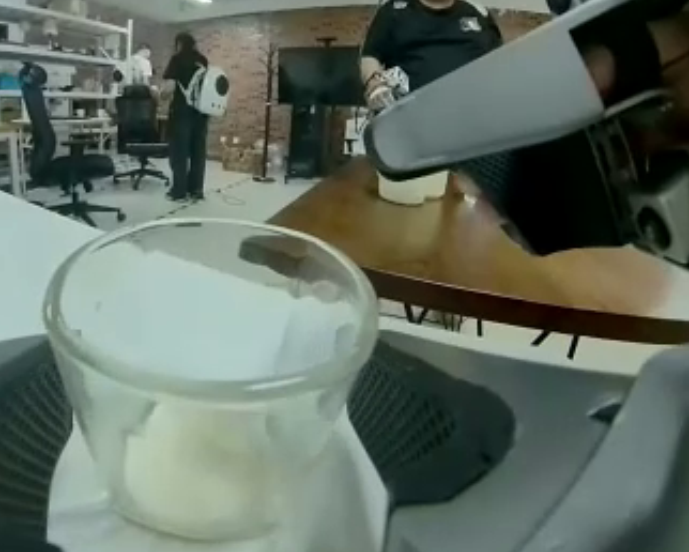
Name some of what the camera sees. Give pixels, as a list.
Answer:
- clear glass cup (202,366)

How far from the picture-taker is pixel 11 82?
1.446 meters

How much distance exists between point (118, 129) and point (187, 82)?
1262mm

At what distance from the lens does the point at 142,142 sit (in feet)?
9.400

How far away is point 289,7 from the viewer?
3706 millimetres

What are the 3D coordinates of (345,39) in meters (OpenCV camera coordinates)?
(0.243, -3.242, 3.899)

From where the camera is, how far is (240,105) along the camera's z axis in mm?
4410

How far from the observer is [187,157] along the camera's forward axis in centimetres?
256.9

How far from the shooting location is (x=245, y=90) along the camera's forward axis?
429.8cm

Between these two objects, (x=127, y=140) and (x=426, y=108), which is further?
(x=127, y=140)

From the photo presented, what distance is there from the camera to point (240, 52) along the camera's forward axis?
403.5 cm

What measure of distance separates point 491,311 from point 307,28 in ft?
16.468

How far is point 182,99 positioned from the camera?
7.462 ft

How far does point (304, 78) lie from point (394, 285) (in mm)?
4070

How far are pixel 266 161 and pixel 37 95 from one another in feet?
10.587

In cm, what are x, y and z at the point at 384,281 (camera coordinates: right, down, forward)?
(4.0, 0.6, 35.2)
